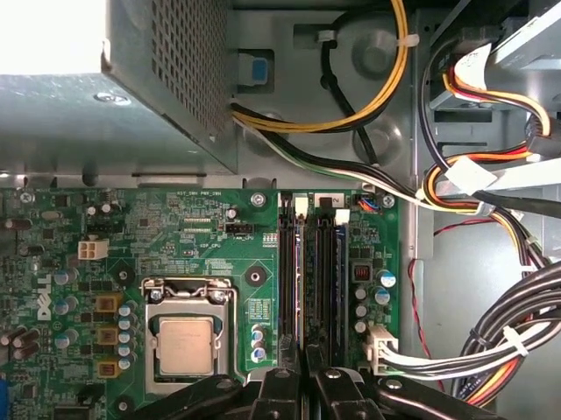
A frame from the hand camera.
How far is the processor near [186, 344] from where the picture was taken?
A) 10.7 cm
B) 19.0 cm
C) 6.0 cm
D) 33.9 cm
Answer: B
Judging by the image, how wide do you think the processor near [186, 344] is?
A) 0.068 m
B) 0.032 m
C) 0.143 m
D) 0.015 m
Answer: B
